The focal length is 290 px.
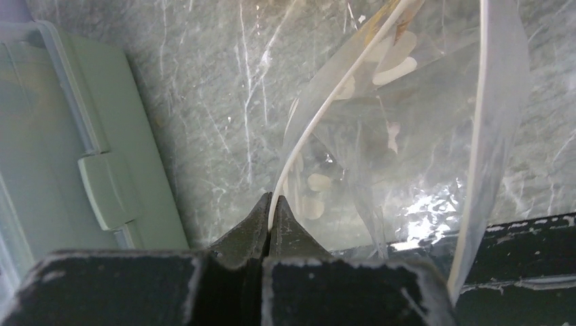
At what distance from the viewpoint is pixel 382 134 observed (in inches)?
13.05

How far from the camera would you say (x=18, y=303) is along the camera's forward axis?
31 mm

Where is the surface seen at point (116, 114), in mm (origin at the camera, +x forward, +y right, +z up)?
(391, -229, 68)

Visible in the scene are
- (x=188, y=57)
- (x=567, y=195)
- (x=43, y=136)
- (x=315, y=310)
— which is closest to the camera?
(x=315, y=310)

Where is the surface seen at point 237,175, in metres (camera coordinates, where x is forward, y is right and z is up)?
(0.417, -0.071, -0.015)

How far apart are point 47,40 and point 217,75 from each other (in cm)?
19.4

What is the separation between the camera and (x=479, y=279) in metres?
0.32

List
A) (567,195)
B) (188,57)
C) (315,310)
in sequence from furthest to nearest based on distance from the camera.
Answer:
(188,57) → (567,195) → (315,310)

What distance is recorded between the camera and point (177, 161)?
45.3 cm

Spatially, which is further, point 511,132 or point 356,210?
point 356,210

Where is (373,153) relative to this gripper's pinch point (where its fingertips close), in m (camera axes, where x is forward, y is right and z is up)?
(0.188, 0.106, 0.030)

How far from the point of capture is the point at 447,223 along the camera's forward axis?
0.33 metres

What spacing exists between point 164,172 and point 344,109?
29.3cm

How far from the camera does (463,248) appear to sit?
1.065 ft

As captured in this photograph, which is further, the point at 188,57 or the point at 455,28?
the point at 188,57

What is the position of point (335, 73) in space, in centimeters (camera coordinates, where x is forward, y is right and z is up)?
(33.1, 5.5, 10.3)

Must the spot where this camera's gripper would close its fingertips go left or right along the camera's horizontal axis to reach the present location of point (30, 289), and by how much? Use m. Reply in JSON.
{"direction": "left", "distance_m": 0.022}

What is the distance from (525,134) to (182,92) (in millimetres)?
415

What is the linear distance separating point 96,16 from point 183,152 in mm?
257

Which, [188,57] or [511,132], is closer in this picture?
[511,132]

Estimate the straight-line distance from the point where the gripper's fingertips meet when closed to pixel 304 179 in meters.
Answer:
0.21

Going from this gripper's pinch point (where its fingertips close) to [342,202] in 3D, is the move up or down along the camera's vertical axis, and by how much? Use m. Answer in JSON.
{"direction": "down", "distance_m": 0.028}

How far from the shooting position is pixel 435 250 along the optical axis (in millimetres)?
337

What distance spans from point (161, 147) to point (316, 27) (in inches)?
11.56

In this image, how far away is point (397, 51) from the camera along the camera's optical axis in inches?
12.24

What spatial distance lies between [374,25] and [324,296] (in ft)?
1.11

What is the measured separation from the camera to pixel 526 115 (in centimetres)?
27.9
